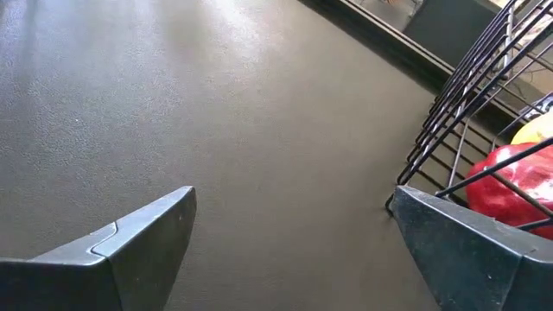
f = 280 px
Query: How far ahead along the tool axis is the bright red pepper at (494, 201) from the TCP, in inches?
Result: 1.6 inches
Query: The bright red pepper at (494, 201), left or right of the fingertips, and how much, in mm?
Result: right: 111 millimeters
